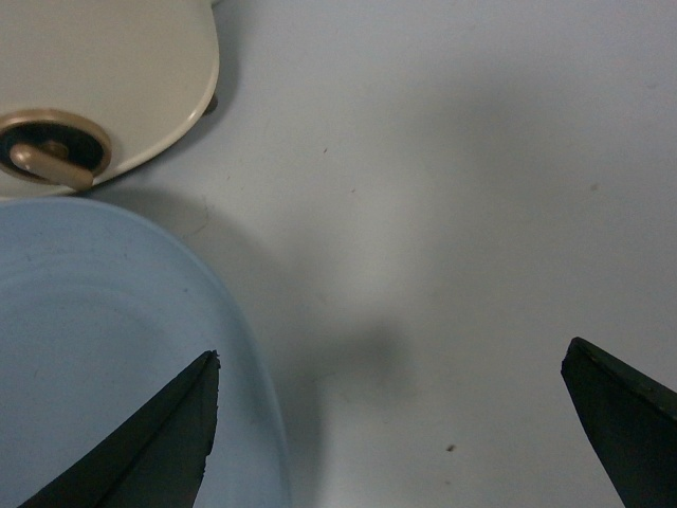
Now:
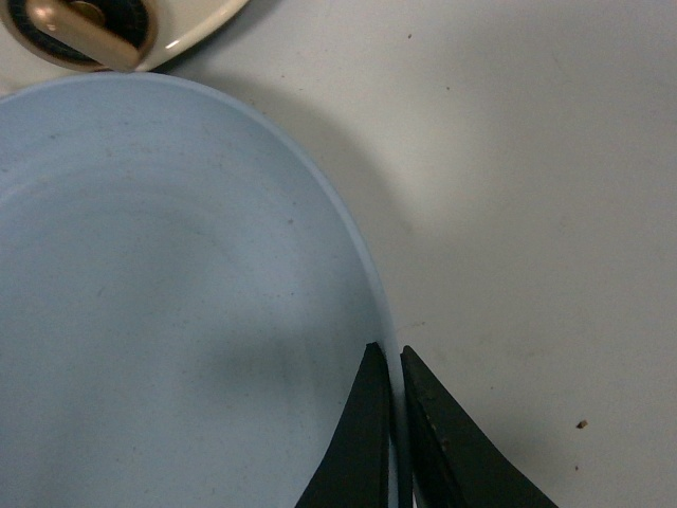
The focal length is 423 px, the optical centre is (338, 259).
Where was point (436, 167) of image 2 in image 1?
[343, 250]
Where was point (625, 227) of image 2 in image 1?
[479, 294]
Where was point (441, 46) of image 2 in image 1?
[348, 159]
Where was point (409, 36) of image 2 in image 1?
[325, 150]
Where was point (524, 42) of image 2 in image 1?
[406, 159]
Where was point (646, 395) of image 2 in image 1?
[496, 421]
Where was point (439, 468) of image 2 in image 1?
on the gripper
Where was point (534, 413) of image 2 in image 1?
[416, 439]
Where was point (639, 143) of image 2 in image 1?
[487, 232]
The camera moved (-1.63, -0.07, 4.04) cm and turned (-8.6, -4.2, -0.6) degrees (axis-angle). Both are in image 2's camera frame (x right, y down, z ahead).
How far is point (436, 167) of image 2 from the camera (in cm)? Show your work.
Same point in image 1: (343, 250)
Lens distortion: small
With the camera's turn undone = (343, 250) rotated by (8.6, 4.2, 0.6) degrees = (375, 186)
Disparity in x = 375 − 436 = -61 px
Pixels from centre = 375 − 338 = 37 px
Depth = (focal length × move right − pixels from centre × move ahead) ÷ disparity = (423 × (-1.63) − 37 × 4.04) ÷ (-61) = (-689.49 − 149.48) ÷ (-61) = -838.97 ÷ (-61) = 13.8 cm
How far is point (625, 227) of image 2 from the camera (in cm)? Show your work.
Same point in image 1: (479, 294)
Lens distortion: small
With the camera's turn undone = (479, 294) rotated by (8.6, 4.2, 0.6) degrees = (514, 232)
Disparity in x = 514 − 625 = -111 px
Pixels from centre = 514 − 338 = 176 px
Depth = (focal length × move right − pixels from centre × move ahead) ÷ disparity = (423 × (-1.63) − 176 × 4.04) ÷ (-111) = (-689.49 − 711.04) ÷ (-111) = -1400.53 ÷ (-111) = 12.6 cm
